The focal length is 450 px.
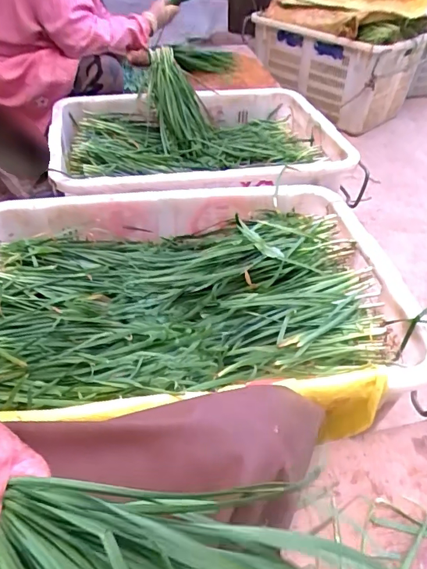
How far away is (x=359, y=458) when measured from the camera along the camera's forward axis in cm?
57.4

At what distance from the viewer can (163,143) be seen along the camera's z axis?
3.810 feet

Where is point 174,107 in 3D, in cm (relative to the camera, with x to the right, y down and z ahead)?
(-10.0, -45.6, 115.3)

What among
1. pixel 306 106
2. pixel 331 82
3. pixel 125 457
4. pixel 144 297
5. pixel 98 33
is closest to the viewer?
pixel 125 457

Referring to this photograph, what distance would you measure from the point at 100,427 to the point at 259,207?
0.571 meters

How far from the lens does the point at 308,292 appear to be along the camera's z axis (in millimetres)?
710

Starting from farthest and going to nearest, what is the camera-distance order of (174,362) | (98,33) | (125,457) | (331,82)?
(331,82), (98,33), (174,362), (125,457)

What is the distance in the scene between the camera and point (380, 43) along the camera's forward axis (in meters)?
1.705

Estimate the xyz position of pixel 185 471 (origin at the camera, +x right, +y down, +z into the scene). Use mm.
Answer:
(-26, 175, 418)

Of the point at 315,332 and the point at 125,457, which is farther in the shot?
the point at 315,332

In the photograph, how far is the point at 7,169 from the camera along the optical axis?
1321 millimetres

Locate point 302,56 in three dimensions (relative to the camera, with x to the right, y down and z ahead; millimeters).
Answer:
(367, -945, 1848)

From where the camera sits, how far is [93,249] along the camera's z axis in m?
0.827

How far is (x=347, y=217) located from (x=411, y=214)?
75.4cm

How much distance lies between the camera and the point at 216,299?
29.45 inches

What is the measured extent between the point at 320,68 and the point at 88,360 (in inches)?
65.67

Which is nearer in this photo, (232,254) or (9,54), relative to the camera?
(232,254)

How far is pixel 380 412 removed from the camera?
0.664m

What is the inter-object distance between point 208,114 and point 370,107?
865mm

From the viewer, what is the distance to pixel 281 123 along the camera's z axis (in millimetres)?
1262

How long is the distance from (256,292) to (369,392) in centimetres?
25.1

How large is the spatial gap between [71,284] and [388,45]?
1652mm

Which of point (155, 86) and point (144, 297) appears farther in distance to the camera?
point (155, 86)
